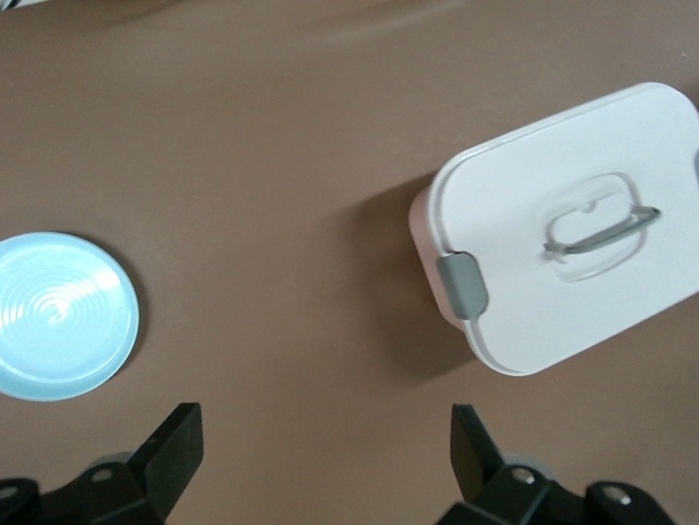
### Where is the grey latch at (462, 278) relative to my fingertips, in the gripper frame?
0.114m right, 0.030m up, 0.243m forward

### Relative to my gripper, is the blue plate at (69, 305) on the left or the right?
Left

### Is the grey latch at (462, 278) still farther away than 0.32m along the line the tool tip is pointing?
No

